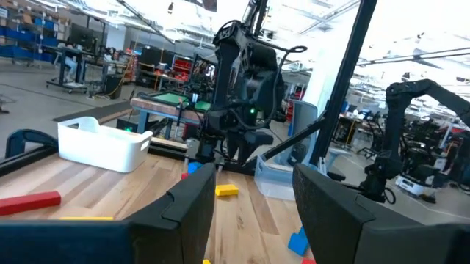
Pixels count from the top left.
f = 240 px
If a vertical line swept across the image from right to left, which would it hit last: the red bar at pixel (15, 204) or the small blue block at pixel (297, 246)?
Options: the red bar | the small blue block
the red bar
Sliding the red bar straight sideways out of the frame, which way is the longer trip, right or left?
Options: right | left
right
